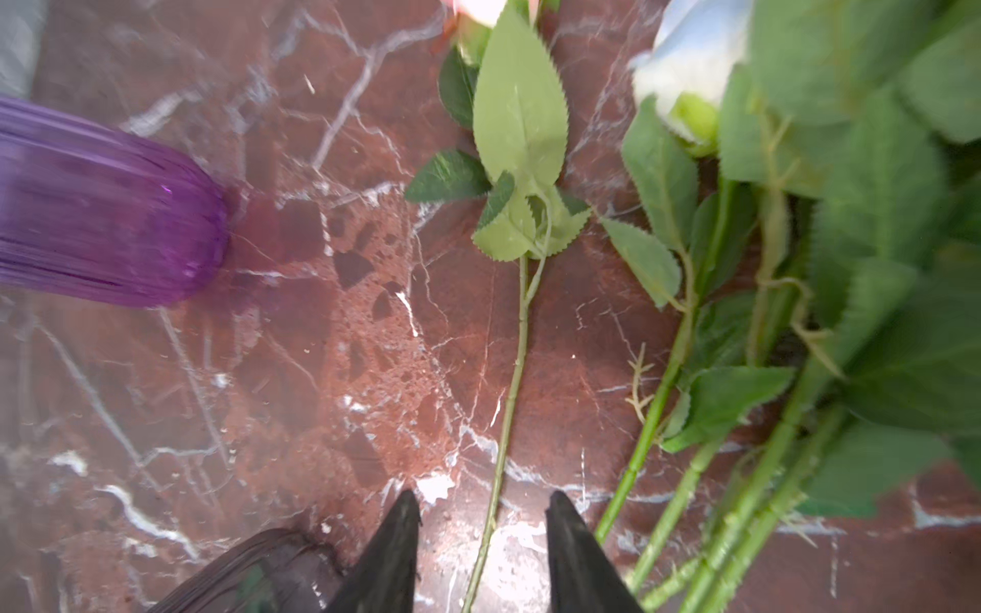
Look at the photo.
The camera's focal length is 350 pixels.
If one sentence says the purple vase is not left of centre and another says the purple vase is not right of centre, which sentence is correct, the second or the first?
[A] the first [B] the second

B

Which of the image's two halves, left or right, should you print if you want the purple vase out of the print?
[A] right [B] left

A

